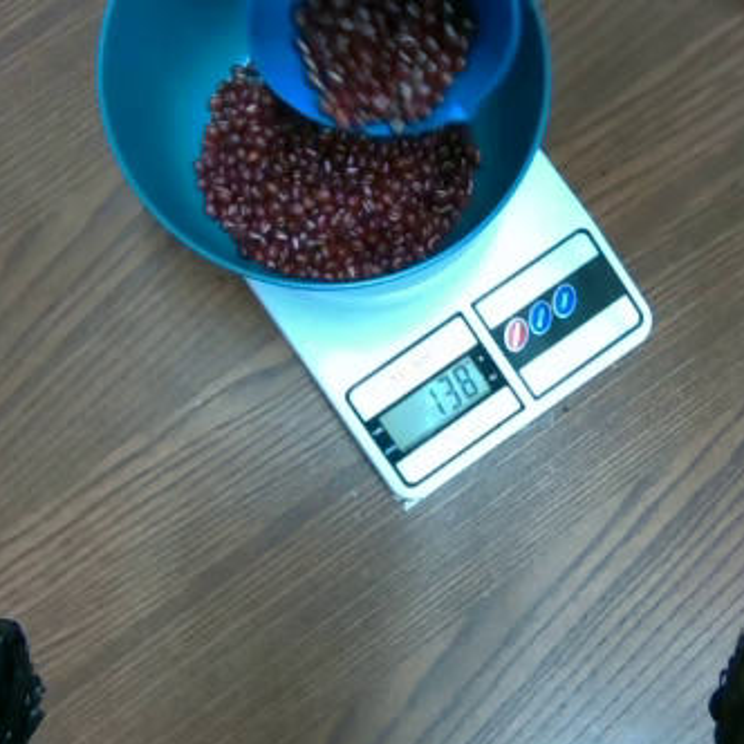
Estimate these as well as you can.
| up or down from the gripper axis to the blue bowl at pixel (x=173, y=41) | up |
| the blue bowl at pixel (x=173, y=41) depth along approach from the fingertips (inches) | 11 |
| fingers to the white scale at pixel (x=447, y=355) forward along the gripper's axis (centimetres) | 25 |
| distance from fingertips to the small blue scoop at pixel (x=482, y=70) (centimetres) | 22 |
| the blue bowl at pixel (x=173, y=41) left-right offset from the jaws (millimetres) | 92 to the left |
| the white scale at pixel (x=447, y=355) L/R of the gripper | right |
